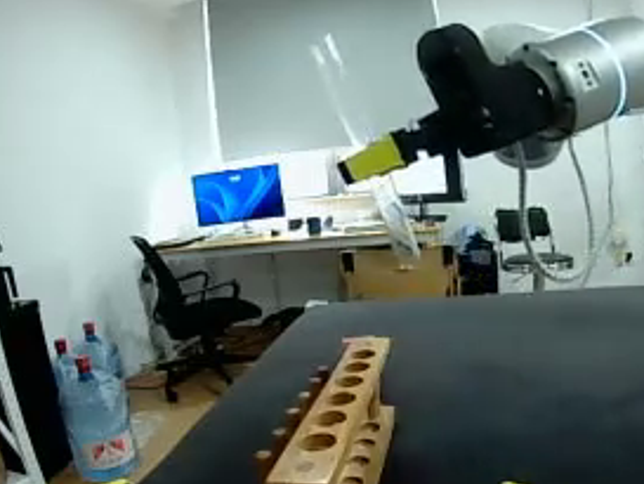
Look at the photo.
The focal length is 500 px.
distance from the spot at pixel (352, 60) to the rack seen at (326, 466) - 9.6 ft.
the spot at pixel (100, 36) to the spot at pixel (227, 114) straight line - 3.3 ft.
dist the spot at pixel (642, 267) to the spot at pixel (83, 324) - 10.7 ft.
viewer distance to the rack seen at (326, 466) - 0.8 ft.
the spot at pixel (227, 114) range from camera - 10.4 ft.
